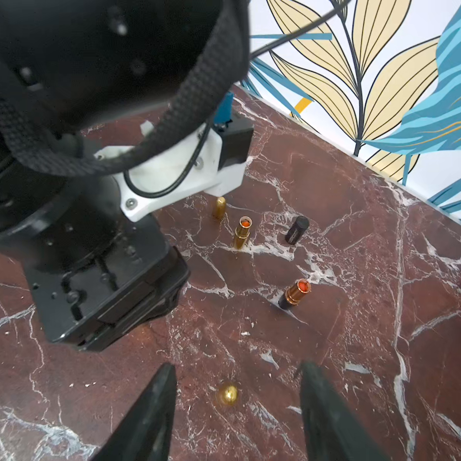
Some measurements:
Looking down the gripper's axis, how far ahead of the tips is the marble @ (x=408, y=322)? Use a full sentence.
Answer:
The forward offset of the marble @ (x=408, y=322) from the gripper's fingertips along the approach axis is 21.4 cm.
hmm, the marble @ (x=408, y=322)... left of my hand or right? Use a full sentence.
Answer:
To center on the marble @ (x=408, y=322), the arm must translate right.
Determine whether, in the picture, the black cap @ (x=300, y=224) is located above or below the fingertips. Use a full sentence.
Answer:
The black cap @ (x=300, y=224) appears above the fingertips in the picture.
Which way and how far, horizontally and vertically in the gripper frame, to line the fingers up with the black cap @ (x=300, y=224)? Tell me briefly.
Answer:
It's 8.8 cm right and 7.2 cm down.
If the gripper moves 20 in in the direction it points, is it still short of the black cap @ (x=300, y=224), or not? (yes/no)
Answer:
no
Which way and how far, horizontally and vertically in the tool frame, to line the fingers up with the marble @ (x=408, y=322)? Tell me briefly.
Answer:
The gripper should go 24.4 cm right and 19.1 cm down.
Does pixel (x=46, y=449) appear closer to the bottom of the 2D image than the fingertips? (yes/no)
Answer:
Yes.
